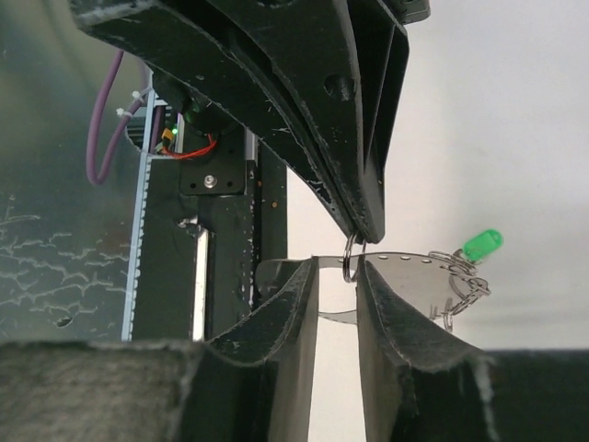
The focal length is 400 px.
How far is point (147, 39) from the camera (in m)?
0.08
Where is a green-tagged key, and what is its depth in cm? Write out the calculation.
Pixel: (485, 243)
Endpoints: (464, 256), (501, 234)
Size in pixels = √((501 - 464)² + (256 - 234)²) = 43 px
Real size ≈ 4.9 cm
Depth = focal length · real size / size in pixels = 400 · 4.9 / 43 = 45.6 cm
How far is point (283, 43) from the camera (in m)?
0.08
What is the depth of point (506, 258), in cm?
43.2
